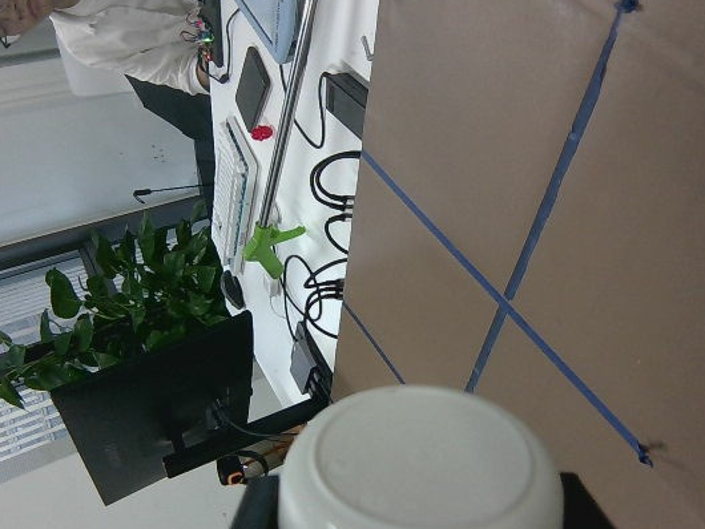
Give me the depth of the spot at (492,185). Answer in meters. Round it. Answer in a sentence.
In this image, the depth of the spot at (492,185) is roughly 0.48 meters.
Does the spot at (669,157) appear closer to the camera than the spot at (248,433) in this picture?
Yes
Is the spot at (542,487) more distant from the camera than 0.05 meters?
Yes
how far away is the spot at (534,289) from the camera in this shot
Answer in meters. Round it. Answer in a sentence.
The camera sees the spot at (534,289) at a depth of 0.48 meters.
Could you check which is nearer to the camera, the spot at (455,23) or the spot at (600,103)? Answer in a sentence.
Of the spot at (455,23) and the spot at (600,103), the one in front from the camera's view is the spot at (600,103).
